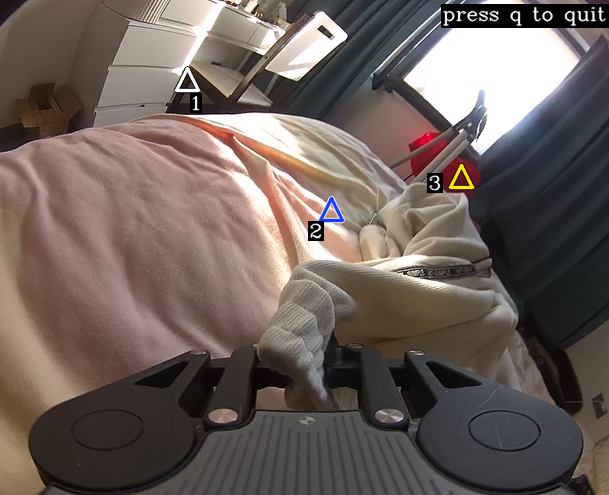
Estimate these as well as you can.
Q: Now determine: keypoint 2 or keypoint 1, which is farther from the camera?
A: That's keypoint 1.
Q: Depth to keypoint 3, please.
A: I'd estimate 117.1 cm.
